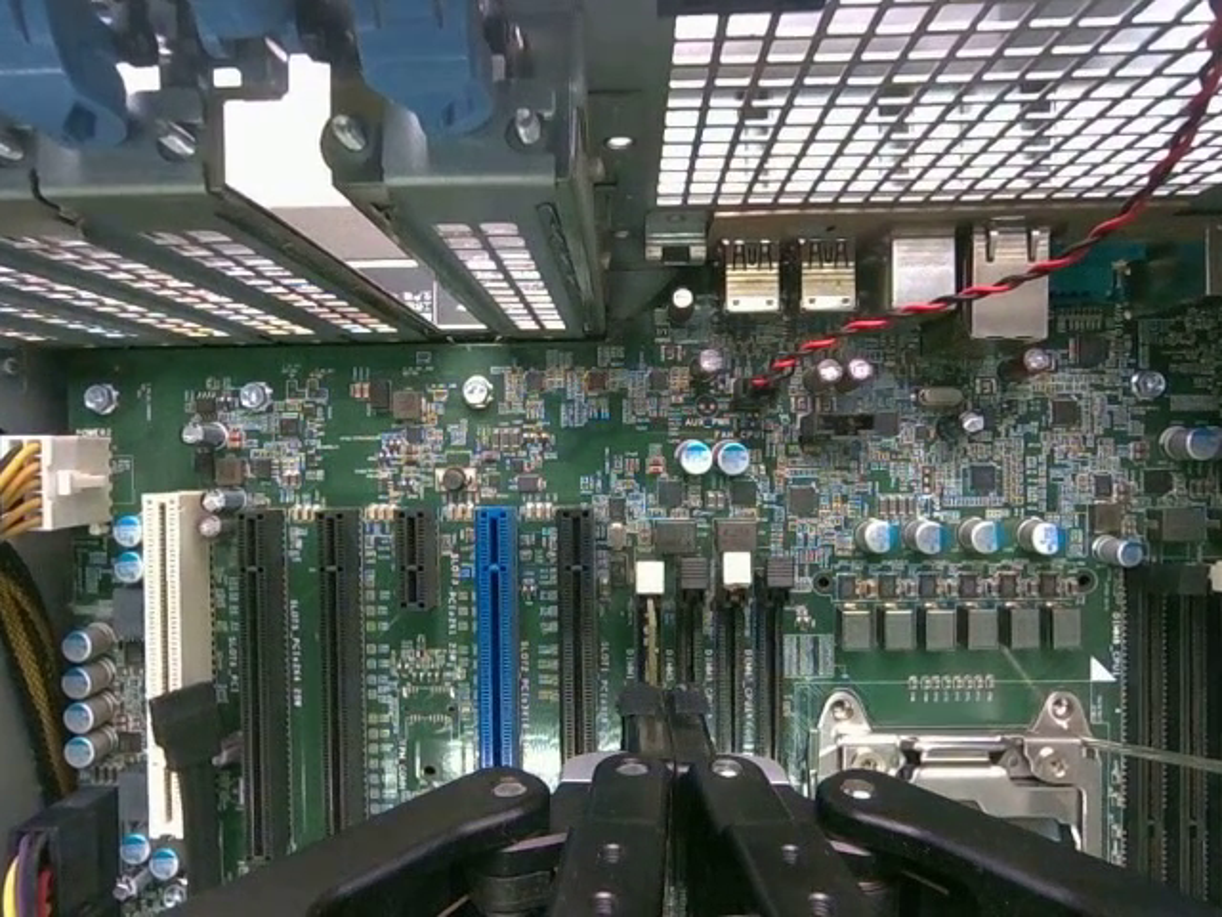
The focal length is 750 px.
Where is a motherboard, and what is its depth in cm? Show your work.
Location: (422, 554)
Edges: (78, 615), (1185, 585)
Apparent size = √((1185 − 78)² + (615 − 585)²) = 1107 px
True size ≈ 27.4 cm
Distance from the camera = focal length × true size / apparent size = 750 × 27.4 / 1107 = 18.6 cm
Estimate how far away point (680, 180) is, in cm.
14.0
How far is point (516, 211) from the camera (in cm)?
9.4
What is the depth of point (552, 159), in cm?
8.6
